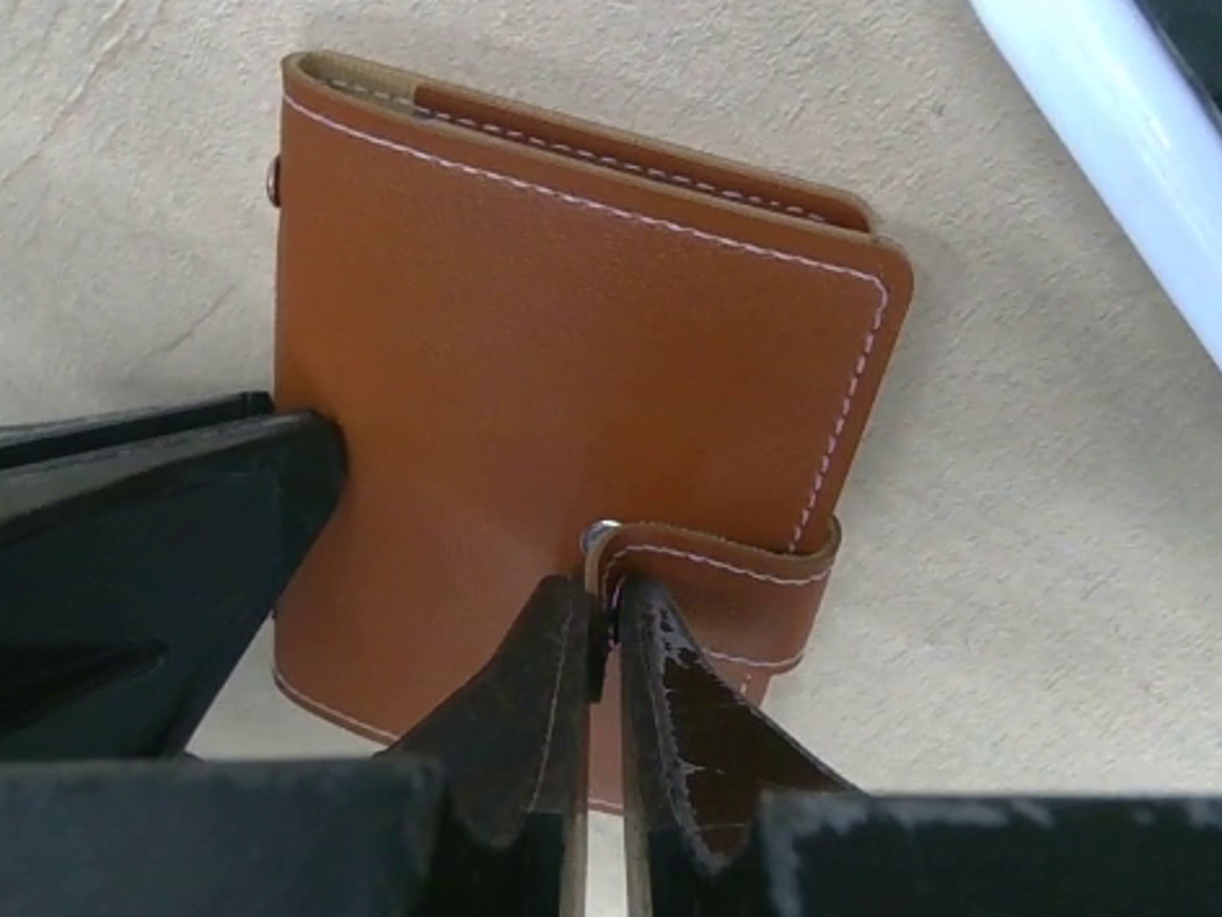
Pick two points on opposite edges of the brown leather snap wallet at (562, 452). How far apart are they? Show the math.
Actual size ~ 7.9 cm
Endpoints: (276, 373), (837, 528)
Size in pixels = sqrt((837 - 276)**2 + (528 - 373)**2) = 582 px
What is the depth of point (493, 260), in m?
0.136
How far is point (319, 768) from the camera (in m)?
0.034
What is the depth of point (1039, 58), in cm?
8.2
